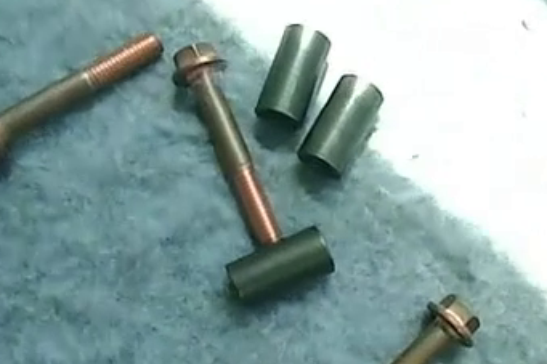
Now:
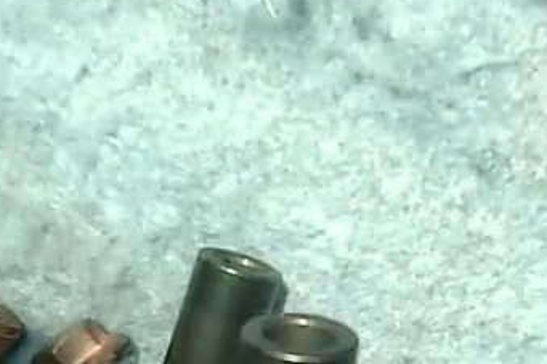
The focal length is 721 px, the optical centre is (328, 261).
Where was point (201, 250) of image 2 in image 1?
[282, 30]
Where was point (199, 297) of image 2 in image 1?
[281, 41]
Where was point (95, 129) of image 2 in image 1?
out of view
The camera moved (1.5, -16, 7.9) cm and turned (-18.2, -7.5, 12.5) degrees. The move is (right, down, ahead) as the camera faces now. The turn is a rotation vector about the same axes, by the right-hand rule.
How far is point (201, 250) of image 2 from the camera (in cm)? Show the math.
Match in image 1: (282, 30)
Lens distortion: small
With the camera's turn undone = (282, 30) rotated by (18.2, 7.5, -12.5) degrees = (292, -250)
Parallax in y = -250 - 250 = -500 px
Pixels from centre = -250 - 261 = -511 px
Depth = (focal length × move down - pixels from centre × move ahead) / parallax = (721 × (-16) - (-511) × 7.9) / (-500) = (-11536 - (-4036.9)) / (-500) = -7499.1 / (-500) = 15.0 cm
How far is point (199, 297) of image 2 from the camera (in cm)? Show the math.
Match in image 1: (281, 41)
Lens distortion: small
With the camera's turn undone = (281, 41) rotated by (18.2, 7.5, -12.5) degrees = (294, -235)
Parallax in y = -235 - 297 = -532 px
Pixels from centre = -235 - 261 = -496 px
Depth = (focal length × move down - pixels from centre × move ahead) / parallax = (721 × (-16) - (-496) × 7.9) / (-532) = (-11536 - (-3918.4)) / (-532) = -7617.6 / (-532) = 14.3 cm
